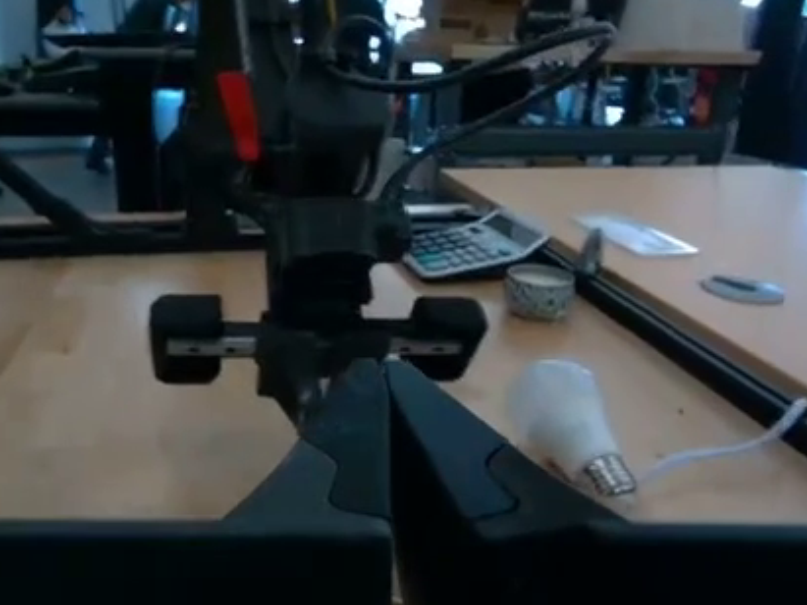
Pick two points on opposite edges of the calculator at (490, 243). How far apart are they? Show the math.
Actual size ~ 14.9 cm
Opposite edges: (409, 268), (541, 228)
Size in pixels = sqrt((541 - 409)**2 + (268 - 228)**2) = 138 px
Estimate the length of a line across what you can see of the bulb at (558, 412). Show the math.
Actual size ~ 7.7 cm
Opposite edges: (539, 361), (588, 487)
Size in pixels = sqrt((588 - 539)**2 + (487 - 361)**2) = 135 px
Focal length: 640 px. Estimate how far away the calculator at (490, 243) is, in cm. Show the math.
Depth = focal length * actual size / size in pixels = 640 * 14.9 / 138 = 69.1 cm
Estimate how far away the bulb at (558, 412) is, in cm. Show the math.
Depth = focal length * actual size / size in pixels = 640 * 7.7 / 135 = 36.5 cm
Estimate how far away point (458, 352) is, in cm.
37.9
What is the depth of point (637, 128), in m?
2.49
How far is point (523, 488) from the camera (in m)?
0.06
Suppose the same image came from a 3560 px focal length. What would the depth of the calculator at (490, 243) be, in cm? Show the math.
Depth = focal length * actual size / size in pixels = 3560 * 14.9 / 138 = 384.4 cm
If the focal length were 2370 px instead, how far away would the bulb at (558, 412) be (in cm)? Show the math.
Depth = focal length * actual size / size in pixels = 2370 * 7.7 / 135 = 135.2 cm
